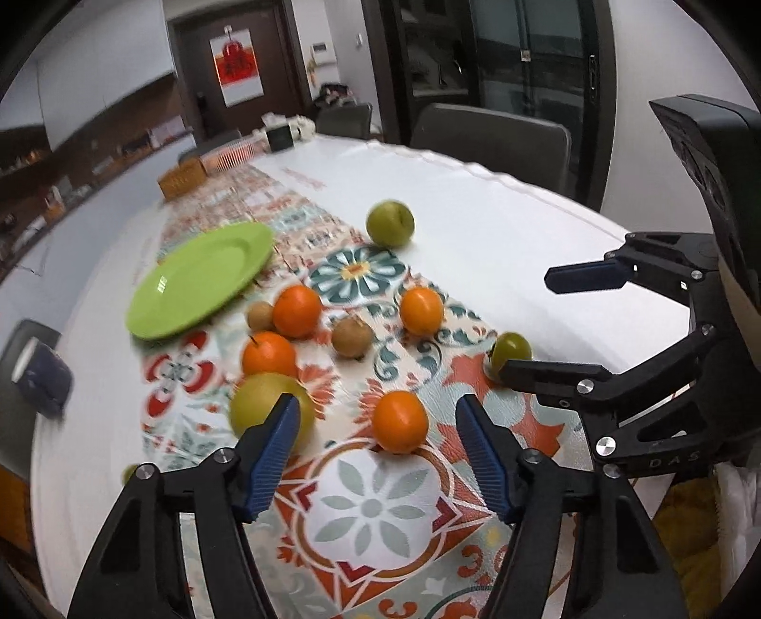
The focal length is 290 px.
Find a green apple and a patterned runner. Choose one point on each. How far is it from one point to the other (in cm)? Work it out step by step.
Green apple: at (389, 223), depth ≈ 26.8 cm
Patterned runner: at (381, 514), depth ≈ 13.2 cm
Difference across the image ≈ 19.8 cm
Depth difference = 26.8 − 13.2 = 13.6 cm
Straight-line distance = √(difference across the image² + depth difference²) = √(19.8² + 13.6²) = 24.0 cm
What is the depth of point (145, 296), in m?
0.297
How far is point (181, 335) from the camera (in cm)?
25.5
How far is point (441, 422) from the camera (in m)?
0.165
